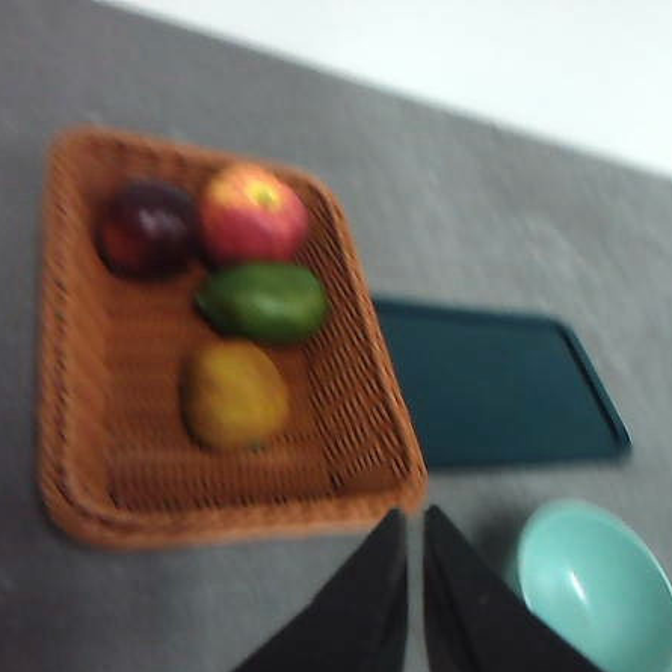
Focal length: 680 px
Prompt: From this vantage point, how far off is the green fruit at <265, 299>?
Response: 17 in

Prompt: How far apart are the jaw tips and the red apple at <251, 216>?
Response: 14 in

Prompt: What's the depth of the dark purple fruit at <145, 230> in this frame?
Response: 16 in

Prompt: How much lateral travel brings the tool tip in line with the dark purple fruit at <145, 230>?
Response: left: 6 in

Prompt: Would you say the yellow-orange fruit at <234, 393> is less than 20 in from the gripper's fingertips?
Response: yes

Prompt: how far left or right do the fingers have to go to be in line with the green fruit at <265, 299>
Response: left: 4 in

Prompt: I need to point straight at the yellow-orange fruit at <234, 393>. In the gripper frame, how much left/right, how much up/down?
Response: left: 4 in; down: 3 in

